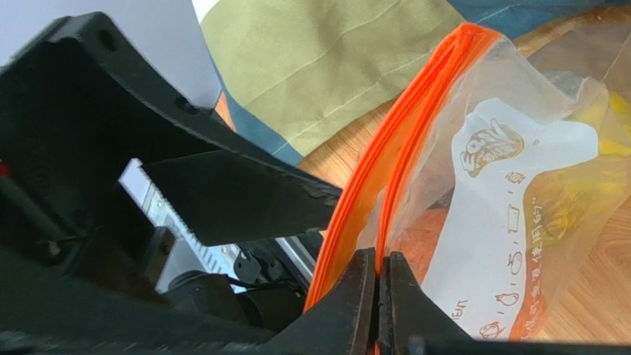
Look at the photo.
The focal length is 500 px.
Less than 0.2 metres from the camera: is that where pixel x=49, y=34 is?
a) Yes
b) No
a
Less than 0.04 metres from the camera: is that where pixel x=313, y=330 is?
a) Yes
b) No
b
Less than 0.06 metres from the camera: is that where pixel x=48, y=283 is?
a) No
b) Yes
a
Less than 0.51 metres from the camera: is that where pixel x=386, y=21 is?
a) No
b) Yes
b
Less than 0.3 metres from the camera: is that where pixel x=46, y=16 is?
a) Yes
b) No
b
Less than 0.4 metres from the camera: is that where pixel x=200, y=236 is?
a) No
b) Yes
b
